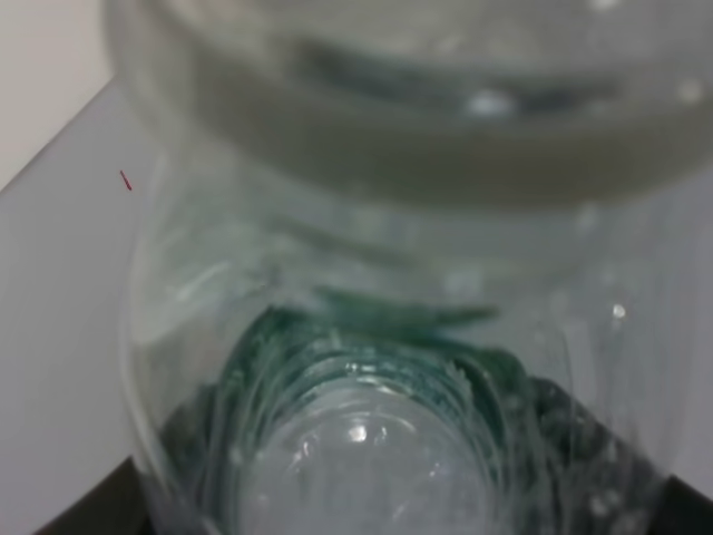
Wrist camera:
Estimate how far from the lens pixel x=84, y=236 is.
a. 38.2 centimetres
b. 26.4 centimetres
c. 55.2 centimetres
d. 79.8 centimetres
a
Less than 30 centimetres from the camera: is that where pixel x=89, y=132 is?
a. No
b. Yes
a
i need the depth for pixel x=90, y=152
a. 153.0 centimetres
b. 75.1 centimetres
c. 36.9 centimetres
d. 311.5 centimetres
c
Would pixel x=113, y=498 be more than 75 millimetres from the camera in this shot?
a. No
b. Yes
b
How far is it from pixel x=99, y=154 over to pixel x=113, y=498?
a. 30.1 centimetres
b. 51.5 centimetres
a
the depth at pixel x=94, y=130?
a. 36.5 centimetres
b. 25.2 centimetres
a
